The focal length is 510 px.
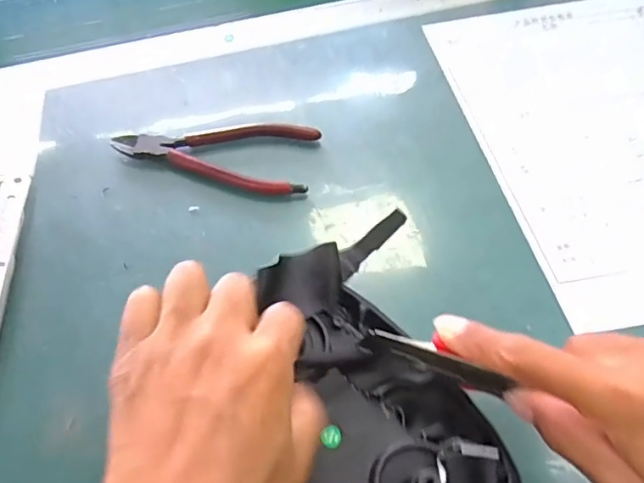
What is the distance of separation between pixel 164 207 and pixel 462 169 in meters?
0.22

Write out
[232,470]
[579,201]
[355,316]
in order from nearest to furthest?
[232,470]
[355,316]
[579,201]

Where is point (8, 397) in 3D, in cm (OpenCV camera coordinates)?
(-19.7, 9.8, 29.4)

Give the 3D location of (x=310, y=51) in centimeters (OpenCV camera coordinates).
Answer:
(-1.3, -16.7, 45.6)

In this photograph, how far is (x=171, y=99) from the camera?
16.62 inches

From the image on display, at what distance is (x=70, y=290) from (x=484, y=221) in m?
0.29

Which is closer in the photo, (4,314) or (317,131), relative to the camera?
(4,314)

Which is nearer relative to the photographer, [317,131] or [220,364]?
[220,364]

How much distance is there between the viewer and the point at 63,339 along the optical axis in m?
0.31

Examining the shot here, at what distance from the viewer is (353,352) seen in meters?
0.28

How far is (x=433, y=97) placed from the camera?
43.3 centimetres

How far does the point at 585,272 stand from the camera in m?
0.35

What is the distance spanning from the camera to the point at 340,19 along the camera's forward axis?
0.48 m

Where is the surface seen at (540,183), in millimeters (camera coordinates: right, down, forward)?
(155, -41, 394)

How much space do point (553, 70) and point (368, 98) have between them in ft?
0.52

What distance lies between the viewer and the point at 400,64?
45.6cm

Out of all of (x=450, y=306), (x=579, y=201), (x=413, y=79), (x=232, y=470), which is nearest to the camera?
(x=232, y=470)

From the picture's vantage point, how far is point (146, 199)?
0.37 m

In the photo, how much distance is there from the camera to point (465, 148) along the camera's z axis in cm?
40.9

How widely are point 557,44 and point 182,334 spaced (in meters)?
0.43

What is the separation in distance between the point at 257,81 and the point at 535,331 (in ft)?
0.94

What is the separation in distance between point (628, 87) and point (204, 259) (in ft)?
1.20

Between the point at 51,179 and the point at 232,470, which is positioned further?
the point at 51,179
